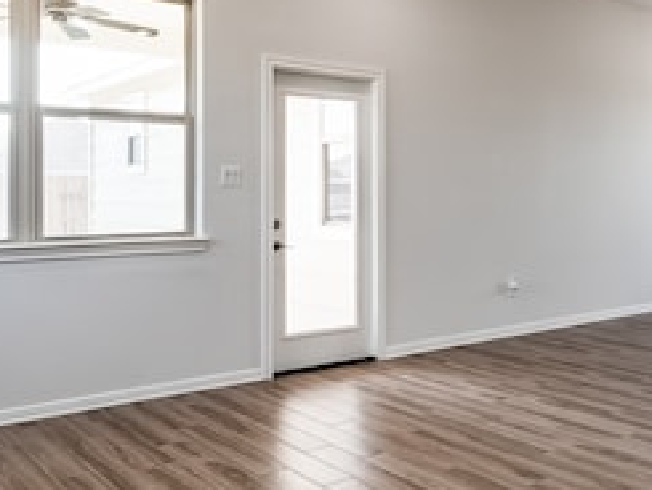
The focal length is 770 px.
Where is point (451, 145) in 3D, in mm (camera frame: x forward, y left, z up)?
(5988, -999, 787)

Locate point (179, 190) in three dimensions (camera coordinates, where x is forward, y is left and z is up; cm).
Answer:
(505, 85, 36)

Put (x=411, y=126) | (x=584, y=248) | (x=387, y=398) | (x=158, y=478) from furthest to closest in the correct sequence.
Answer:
(x=584, y=248), (x=411, y=126), (x=387, y=398), (x=158, y=478)

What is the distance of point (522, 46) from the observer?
6322mm

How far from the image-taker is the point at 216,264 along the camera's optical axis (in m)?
5.12

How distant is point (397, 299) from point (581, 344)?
1572mm

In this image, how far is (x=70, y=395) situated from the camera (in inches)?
187

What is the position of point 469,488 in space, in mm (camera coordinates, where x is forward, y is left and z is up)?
(3350, -628, -1013)

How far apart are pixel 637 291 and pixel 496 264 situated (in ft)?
6.62

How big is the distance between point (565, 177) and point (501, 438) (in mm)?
3407

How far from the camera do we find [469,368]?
5.44 meters

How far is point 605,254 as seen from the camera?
7.11 metres

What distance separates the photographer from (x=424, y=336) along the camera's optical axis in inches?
236

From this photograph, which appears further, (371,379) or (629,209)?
(629,209)

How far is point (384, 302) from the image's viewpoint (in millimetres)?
5776

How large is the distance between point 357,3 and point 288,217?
1587 millimetres

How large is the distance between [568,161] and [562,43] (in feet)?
3.51

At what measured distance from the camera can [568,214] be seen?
267 inches

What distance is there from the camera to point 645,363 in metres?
5.38

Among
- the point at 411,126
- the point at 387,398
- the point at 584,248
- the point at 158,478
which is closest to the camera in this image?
the point at 158,478

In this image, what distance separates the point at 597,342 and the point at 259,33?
358 centimetres

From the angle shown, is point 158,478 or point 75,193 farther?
point 75,193

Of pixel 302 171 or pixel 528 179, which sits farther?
pixel 528 179
